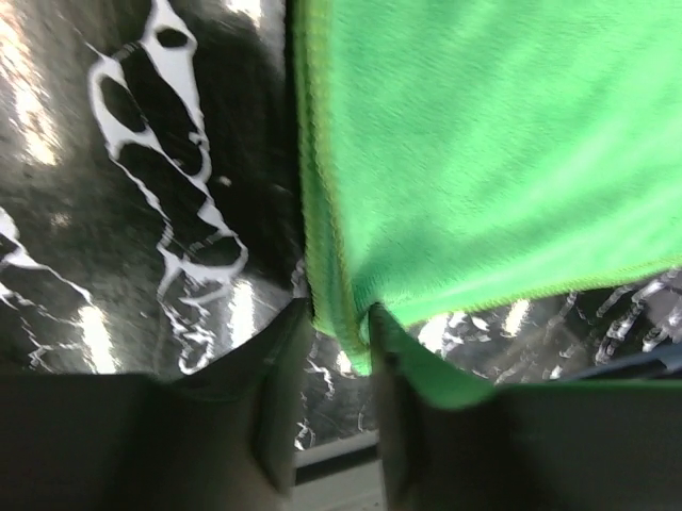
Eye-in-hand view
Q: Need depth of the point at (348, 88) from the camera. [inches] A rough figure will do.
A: It's roughly 5 in from the lens.
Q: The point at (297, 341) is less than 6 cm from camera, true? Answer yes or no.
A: No.
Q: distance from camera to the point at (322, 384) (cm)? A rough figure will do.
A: About 20 cm from the camera.
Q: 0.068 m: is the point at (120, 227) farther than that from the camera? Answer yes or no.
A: Yes.
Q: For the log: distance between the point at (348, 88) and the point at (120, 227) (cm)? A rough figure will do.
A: That's roughly 8 cm.
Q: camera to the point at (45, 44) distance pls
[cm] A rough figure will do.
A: Depth: 9 cm.
